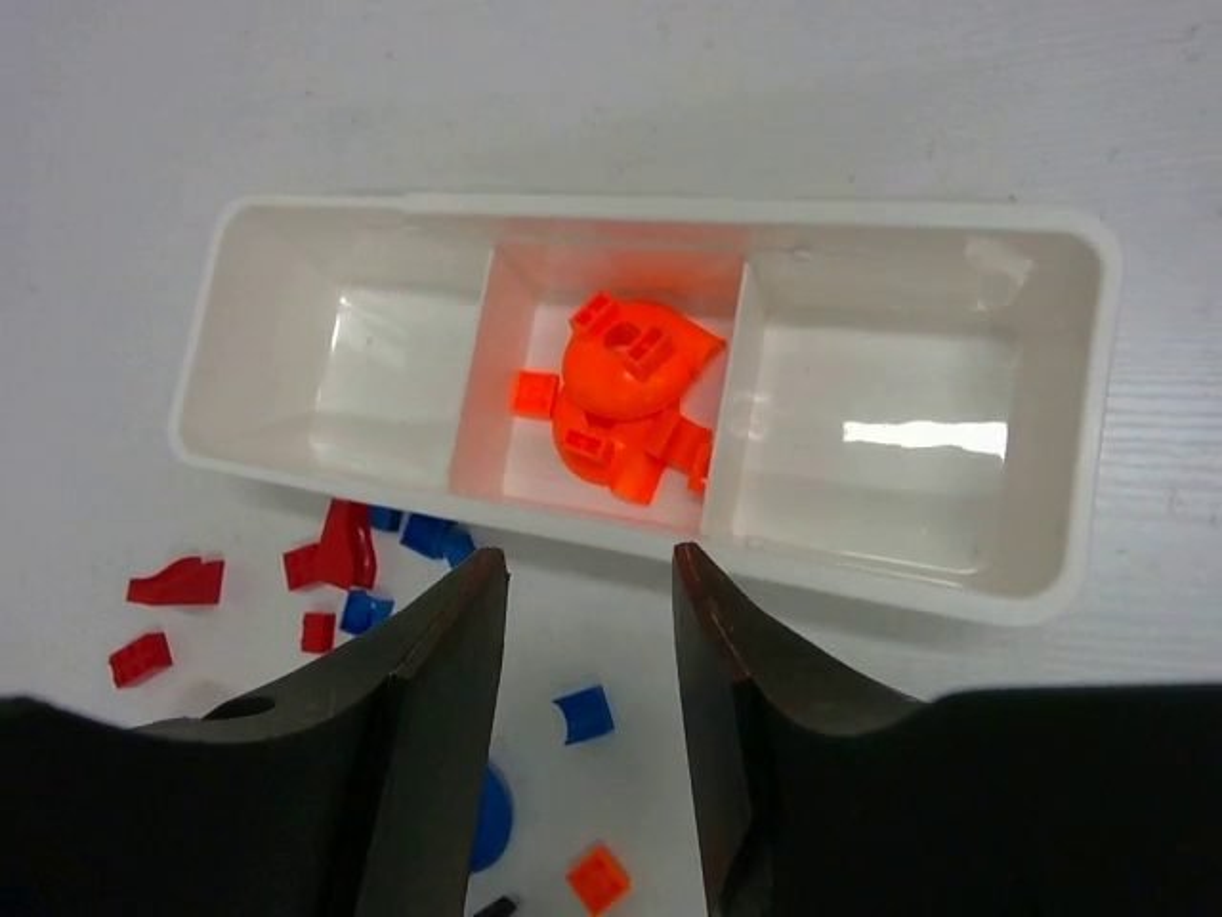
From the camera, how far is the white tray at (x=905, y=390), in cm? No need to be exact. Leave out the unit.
24
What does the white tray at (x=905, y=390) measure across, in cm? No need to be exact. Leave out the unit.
10
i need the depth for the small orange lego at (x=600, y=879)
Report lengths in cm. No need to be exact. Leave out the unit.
25
